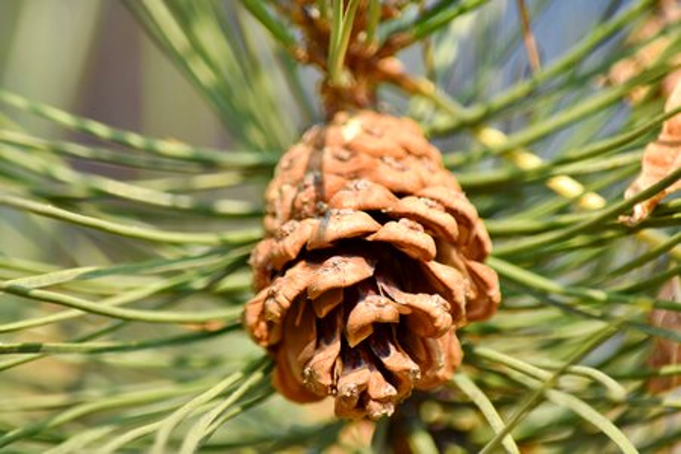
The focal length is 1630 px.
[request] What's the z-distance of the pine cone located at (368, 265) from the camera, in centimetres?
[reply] 29.1 cm
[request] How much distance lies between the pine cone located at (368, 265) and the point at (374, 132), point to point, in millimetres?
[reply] 39 mm
